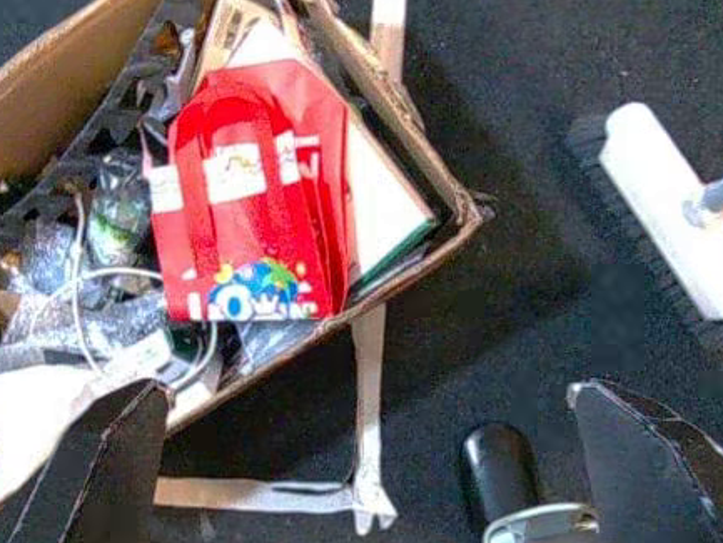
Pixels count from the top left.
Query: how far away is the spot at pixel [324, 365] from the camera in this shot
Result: 671 mm
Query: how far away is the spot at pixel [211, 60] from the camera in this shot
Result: 566 mm
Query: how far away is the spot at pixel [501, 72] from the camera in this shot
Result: 689 mm
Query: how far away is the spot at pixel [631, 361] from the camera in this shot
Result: 644 mm
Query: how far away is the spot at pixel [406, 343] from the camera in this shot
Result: 665 mm
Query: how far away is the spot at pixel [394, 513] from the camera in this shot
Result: 649 mm
